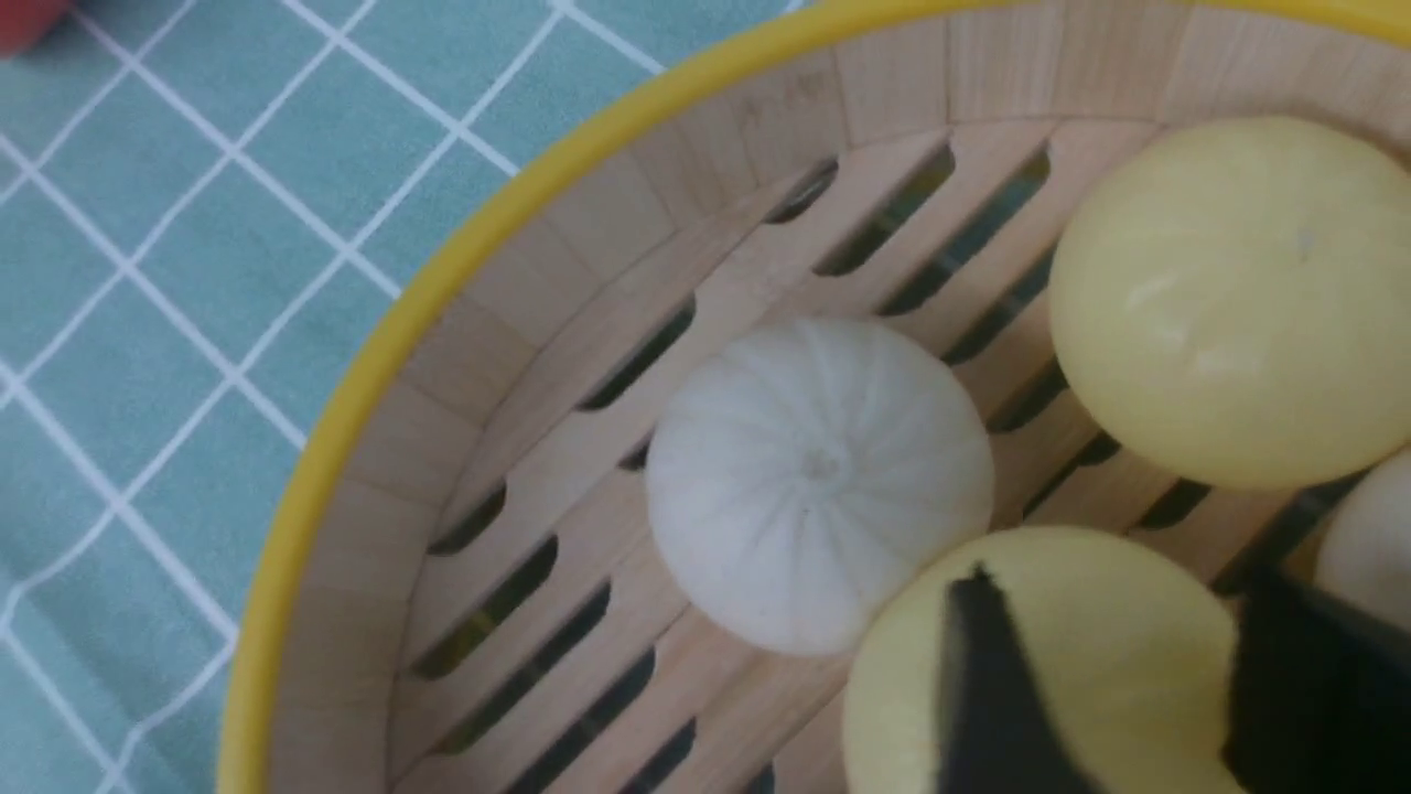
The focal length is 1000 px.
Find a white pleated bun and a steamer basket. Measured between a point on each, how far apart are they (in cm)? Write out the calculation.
White pleated bun: pixel (816, 474), depth ~ 14.1 cm
Steamer basket: pixel (332, 419), depth ~ 15.3 cm
Difference in the image plane ~ 7.3 cm
Depth difference = 15.3 - 14.1 = 1.2 cm
Total distance = sqrt(difference in the image plane**2 + depth difference**2) = sqrt(7.3**2 + 1.2**2) = 7.4 cm
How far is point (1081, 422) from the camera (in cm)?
16.7
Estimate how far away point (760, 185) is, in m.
0.185
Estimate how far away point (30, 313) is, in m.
0.256
